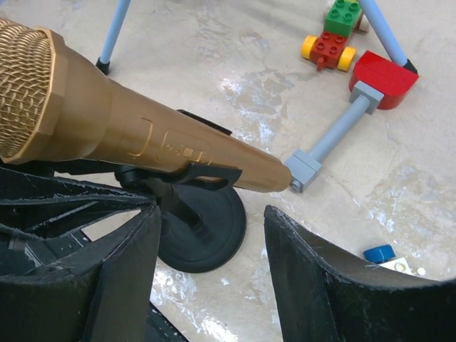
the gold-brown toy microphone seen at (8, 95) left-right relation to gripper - left
